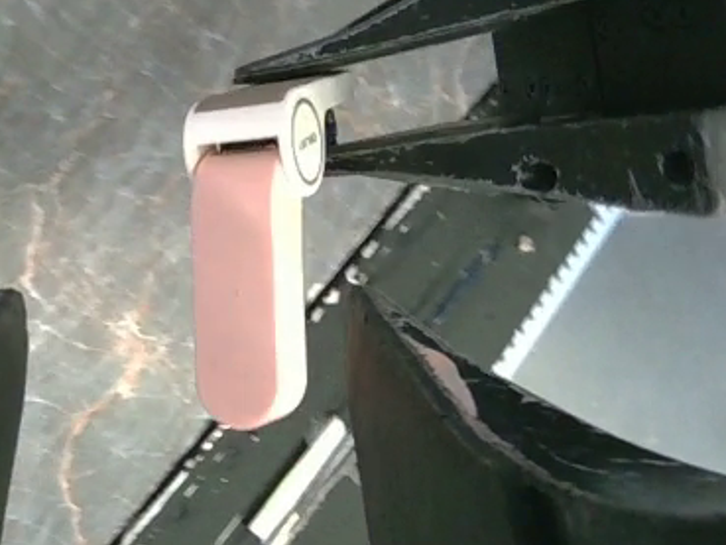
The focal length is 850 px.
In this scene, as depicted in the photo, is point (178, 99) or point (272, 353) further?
point (178, 99)

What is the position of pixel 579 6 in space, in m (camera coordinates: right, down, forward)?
(0.052, -0.066, 0.218)

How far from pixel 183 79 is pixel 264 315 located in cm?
21.0

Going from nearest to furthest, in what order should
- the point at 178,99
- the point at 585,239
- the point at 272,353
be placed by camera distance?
the point at 272,353
the point at 178,99
the point at 585,239

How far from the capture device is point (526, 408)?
0.097 m

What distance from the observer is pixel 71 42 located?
330mm

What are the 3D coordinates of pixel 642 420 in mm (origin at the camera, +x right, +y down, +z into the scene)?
(175, 94, 605)

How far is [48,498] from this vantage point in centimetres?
33.8

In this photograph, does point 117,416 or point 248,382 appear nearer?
point 248,382

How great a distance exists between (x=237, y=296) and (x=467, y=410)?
103 mm

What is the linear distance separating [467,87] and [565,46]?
0.264 metres

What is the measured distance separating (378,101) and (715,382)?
0.358m

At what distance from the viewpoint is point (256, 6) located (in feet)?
1.279

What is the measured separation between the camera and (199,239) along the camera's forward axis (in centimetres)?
19.5

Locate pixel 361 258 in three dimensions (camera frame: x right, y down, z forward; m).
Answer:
(-0.003, -0.007, 0.441)

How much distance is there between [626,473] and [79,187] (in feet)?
0.982

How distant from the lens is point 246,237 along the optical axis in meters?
0.190

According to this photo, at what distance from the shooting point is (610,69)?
213 mm

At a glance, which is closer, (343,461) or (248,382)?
(248,382)

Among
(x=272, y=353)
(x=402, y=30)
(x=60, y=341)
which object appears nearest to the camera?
(x=272, y=353)

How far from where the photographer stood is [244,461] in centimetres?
40.2

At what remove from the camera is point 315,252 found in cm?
42.2
